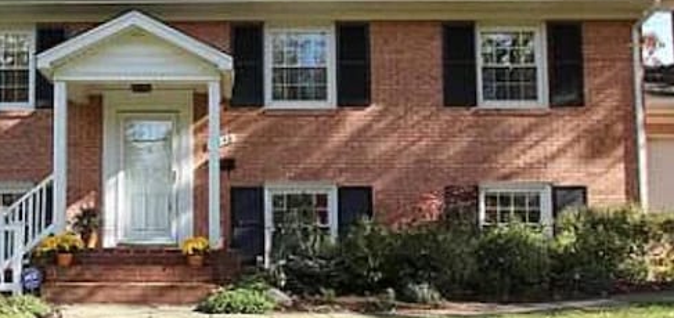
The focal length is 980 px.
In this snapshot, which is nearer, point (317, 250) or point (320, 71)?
point (317, 250)

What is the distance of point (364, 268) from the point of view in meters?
12.2

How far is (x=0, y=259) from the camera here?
1210cm

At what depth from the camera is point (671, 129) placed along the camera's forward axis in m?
16.4

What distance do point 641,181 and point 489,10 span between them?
341 centimetres

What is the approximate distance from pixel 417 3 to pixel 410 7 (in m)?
0.15

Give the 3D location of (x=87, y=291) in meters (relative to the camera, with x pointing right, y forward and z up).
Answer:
(-3.16, 12.23, -1.68)

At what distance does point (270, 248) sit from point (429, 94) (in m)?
3.35

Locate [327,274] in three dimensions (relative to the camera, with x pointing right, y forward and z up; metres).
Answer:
(-0.13, 12.25, -1.43)

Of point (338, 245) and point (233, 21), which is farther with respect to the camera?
point (233, 21)

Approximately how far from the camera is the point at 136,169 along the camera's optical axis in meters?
14.5

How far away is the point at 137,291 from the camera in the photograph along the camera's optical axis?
12.3 m

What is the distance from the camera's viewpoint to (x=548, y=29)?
598 inches

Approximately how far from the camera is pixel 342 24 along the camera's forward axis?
48.8 ft

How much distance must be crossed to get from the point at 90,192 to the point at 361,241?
4.41 meters

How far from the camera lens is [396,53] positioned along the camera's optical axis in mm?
14976

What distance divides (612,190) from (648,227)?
1.65 m

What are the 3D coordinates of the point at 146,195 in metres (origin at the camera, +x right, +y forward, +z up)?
(-2.86, 14.50, -0.55)

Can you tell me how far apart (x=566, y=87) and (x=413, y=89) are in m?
2.29

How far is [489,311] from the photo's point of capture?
36.1ft
